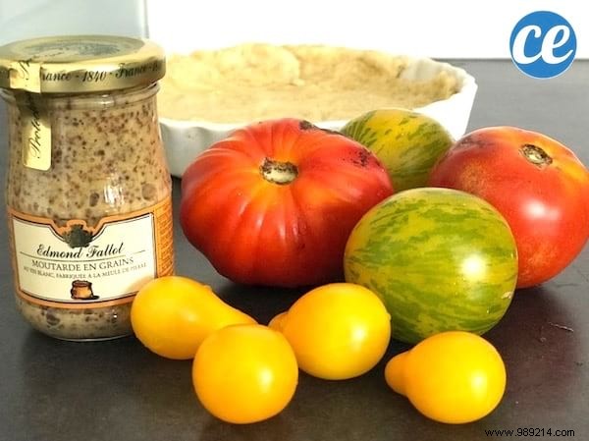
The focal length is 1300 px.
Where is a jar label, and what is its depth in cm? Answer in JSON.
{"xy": [90, 256], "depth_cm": 47.6}
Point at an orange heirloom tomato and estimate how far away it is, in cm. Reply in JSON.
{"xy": [280, 201], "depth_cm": 50.8}
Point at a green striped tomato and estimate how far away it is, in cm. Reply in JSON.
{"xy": [434, 262], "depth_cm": 46.4}
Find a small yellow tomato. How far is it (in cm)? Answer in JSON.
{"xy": [179, 315], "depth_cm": 47.0}
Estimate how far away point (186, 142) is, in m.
0.642
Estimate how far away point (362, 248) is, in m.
0.480
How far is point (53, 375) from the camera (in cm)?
47.8
